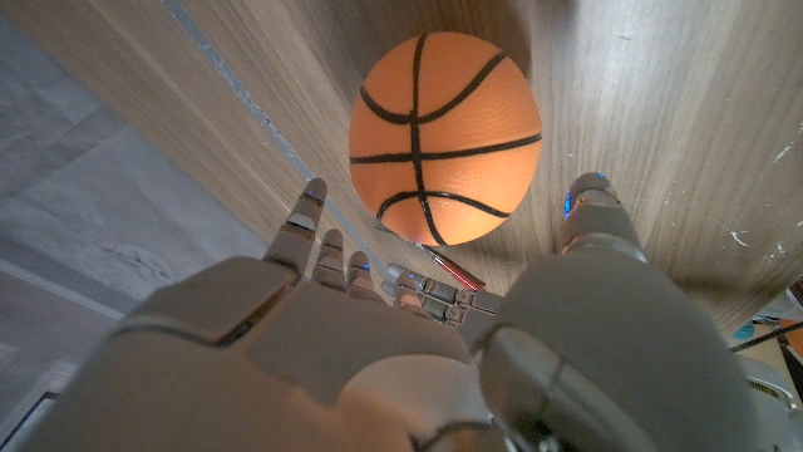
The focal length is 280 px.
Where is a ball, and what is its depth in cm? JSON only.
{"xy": [447, 138], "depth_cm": 12.2}
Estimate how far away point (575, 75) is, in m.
0.172
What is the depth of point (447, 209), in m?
0.136
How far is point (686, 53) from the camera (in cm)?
14.7
